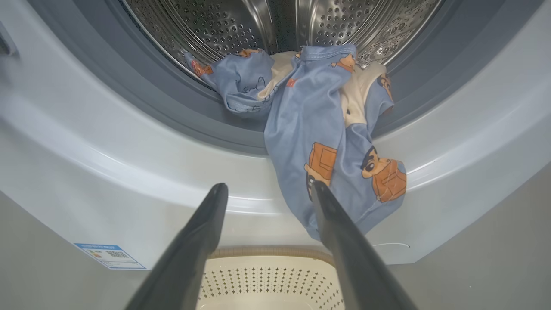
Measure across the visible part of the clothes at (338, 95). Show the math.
Actual size ~ 12.5 cm
Edge pixels: (266, 147), (383, 65)
Apparent size = sqrt((383 - 266)**2 + (147 - 65)**2) = 143 px
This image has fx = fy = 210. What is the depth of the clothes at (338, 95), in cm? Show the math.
Depth = focal length * actual size / apparent size = 210 * 12.5 / 143 = 18.4 cm
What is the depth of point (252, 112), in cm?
19.4
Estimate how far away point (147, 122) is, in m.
0.179
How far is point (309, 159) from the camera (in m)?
0.171
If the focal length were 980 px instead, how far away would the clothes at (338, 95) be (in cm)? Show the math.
Depth = focal length * actual size / apparent size = 980 * 12.5 / 143 = 85.7 cm
